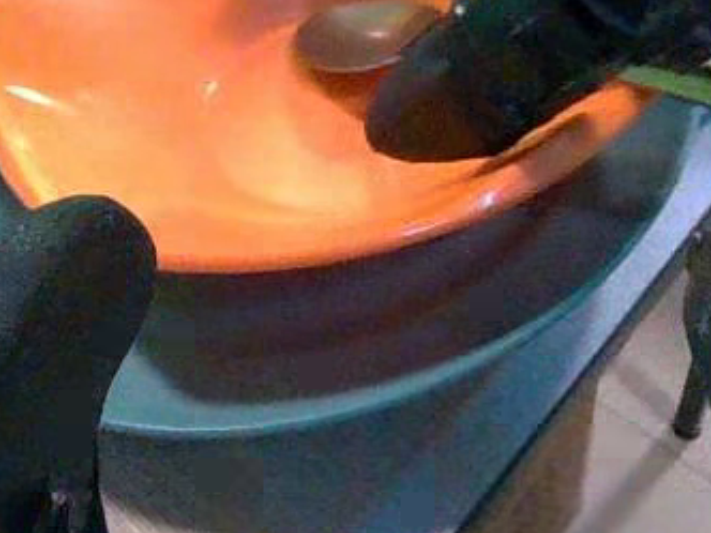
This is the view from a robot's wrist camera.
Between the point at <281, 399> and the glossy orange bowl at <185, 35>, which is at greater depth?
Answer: The glossy orange bowl at <185, 35>.
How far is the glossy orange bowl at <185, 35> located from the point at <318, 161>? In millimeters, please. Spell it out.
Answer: Sixty-seven millimetres.
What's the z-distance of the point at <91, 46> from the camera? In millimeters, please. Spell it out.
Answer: Two hundred fifty-seven millimetres.
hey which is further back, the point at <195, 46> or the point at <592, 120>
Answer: The point at <195, 46>.
